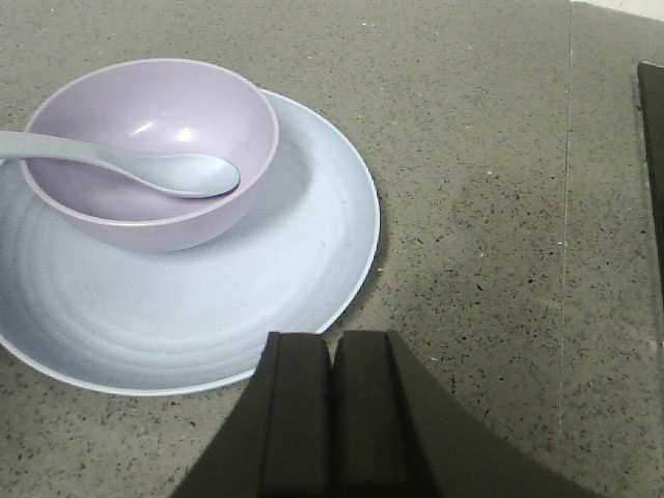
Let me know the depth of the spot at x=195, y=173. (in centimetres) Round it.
32
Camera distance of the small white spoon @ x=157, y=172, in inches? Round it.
12
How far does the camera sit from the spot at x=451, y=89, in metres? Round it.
0.43
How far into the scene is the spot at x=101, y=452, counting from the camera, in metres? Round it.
0.24
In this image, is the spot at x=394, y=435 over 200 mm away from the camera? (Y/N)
N
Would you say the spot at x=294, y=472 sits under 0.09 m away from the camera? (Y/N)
Y
